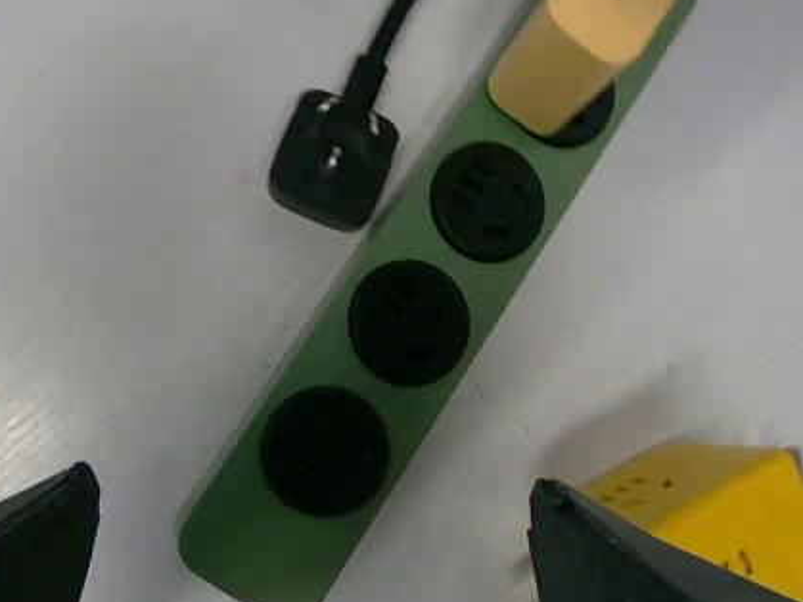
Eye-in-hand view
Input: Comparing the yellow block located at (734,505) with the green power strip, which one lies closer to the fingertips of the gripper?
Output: green power strip
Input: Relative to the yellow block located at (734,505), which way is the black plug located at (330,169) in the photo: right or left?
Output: left
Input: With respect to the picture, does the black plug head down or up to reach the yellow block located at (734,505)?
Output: down
